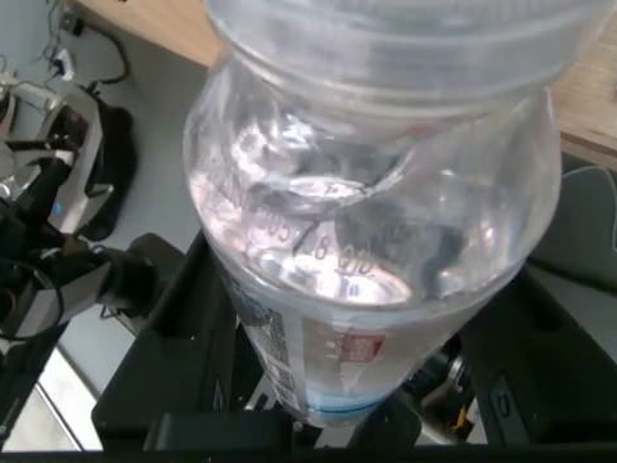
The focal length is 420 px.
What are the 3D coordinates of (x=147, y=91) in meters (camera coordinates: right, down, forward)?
(-0.659, -0.570, 1.694)

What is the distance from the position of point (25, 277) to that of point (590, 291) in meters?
1.065

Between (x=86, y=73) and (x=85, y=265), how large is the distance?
5.790 ft

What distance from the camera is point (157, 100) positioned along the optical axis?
165.6cm

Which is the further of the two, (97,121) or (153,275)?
(97,121)

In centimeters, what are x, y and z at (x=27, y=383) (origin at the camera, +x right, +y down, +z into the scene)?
(-34.5, 18.7, 50.6)

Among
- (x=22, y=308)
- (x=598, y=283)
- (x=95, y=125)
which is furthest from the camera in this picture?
(x=95, y=125)

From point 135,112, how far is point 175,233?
0.579 metres

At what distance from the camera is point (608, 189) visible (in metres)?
0.943

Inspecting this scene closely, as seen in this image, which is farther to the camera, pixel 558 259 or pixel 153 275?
pixel 558 259

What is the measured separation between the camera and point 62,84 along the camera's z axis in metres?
1.902

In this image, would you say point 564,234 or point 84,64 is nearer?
point 564,234

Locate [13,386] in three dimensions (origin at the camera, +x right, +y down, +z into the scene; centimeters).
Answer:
(-35.5, 18.7, 49.6)

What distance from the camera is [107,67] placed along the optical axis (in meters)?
1.837

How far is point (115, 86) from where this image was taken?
1.799 metres

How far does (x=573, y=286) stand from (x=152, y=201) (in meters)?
1.393

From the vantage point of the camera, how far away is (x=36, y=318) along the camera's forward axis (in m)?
0.477

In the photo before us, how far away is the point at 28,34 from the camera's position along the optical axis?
6.777 feet

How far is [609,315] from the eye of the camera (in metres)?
0.921

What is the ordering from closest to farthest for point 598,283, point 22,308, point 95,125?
point 22,308 → point 598,283 → point 95,125

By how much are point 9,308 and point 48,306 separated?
0.038m

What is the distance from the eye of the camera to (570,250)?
968 millimetres

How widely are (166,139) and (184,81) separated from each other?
23.1cm
